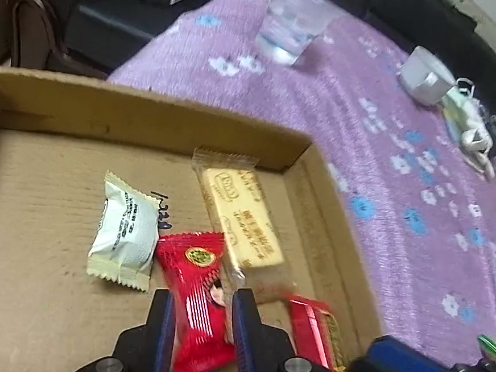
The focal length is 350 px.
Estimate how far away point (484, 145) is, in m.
0.40
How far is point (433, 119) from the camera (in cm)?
42.4
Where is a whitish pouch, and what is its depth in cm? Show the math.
Position in the image: (123, 247)
Opposite edges: (99, 225), (157, 237)
Apparent size = sqrt((157 - 99)^2 + (237 - 225)^2) = 59 px
Real size: about 2.6 cm
Distance from the camera = focal length * real size / apparent size = 350 * 2.6 / 59 = 15.4 cm
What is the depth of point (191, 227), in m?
0.18
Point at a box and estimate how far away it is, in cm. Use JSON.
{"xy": [6, 298], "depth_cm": 12.0}
